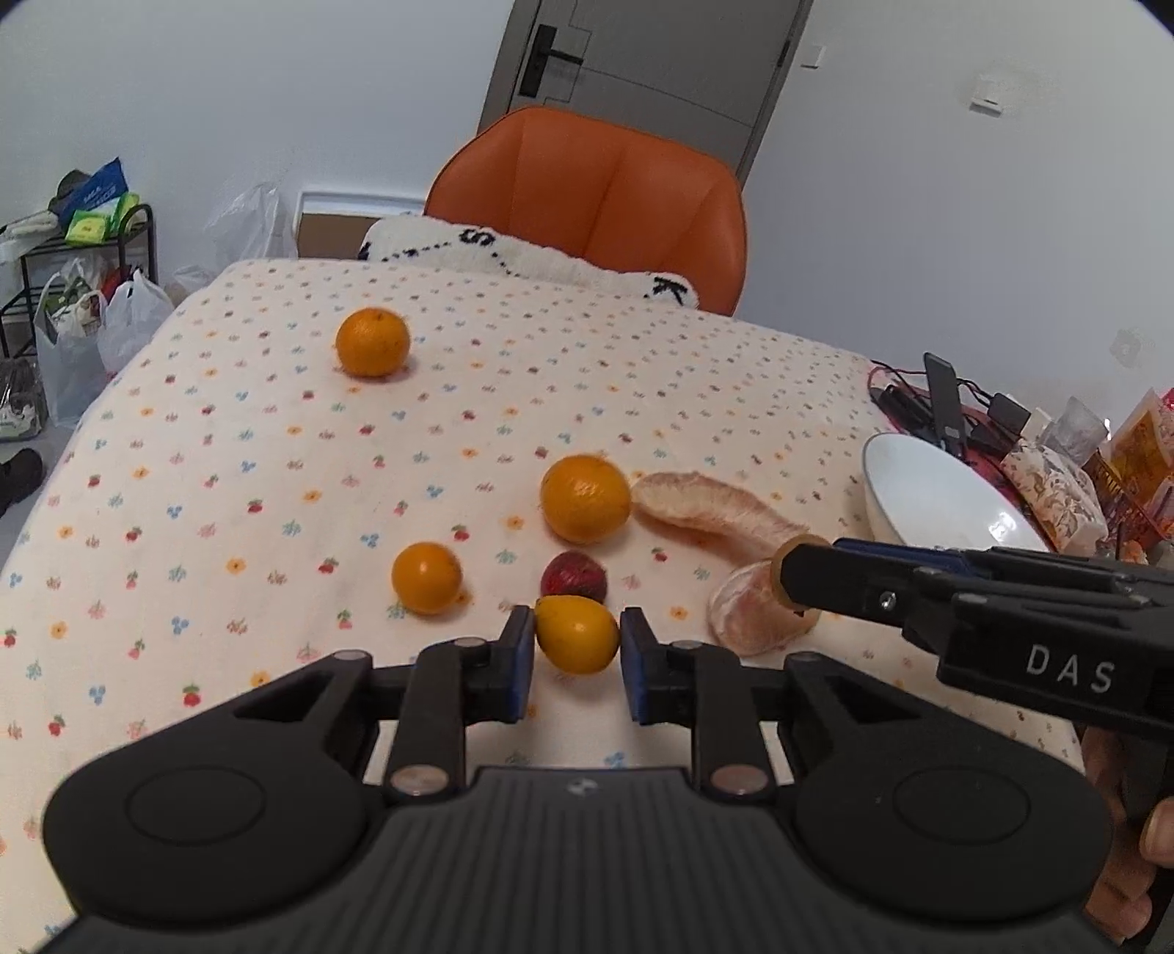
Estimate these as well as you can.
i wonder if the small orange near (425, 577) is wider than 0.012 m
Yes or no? Yes.
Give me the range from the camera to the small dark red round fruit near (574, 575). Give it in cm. That's 19.9 cm.
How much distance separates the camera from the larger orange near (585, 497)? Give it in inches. 8.6 in.
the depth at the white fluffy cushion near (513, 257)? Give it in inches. Around 26.9 in.
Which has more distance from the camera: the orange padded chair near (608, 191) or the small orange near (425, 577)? The orange padded chair is farther.
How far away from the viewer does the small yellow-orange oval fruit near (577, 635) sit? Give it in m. Estimated at 0.147 m.
